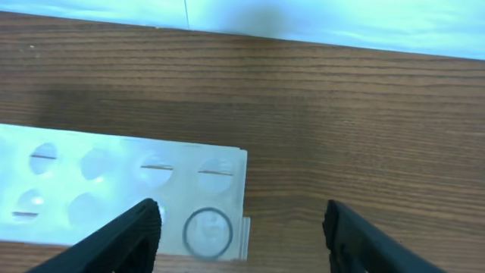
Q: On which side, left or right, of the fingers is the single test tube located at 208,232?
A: Left.
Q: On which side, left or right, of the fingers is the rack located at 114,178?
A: Left.
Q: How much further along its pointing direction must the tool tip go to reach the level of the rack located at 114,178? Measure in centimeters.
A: 2.8 centimetres.
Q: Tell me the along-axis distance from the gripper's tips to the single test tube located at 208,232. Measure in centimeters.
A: 1.5 centimetres.
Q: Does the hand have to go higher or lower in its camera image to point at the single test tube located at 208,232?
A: Down.
